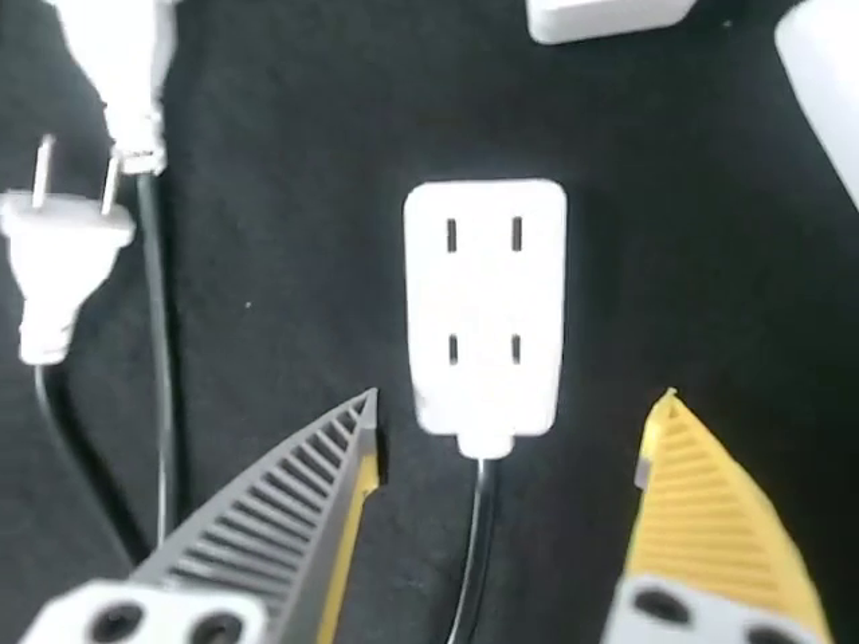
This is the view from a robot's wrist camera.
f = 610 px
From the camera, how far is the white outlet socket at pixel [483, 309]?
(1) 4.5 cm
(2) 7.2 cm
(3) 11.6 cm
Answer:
3
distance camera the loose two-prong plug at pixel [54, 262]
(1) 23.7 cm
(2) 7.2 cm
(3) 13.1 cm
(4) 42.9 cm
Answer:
3
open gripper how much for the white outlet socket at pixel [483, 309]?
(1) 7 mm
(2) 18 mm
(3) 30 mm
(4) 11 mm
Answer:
3
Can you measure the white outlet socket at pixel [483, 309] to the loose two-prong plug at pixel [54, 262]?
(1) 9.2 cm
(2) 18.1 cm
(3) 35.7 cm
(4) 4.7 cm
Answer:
1
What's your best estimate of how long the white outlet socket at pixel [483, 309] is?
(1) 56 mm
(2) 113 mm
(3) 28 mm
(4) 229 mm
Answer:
1
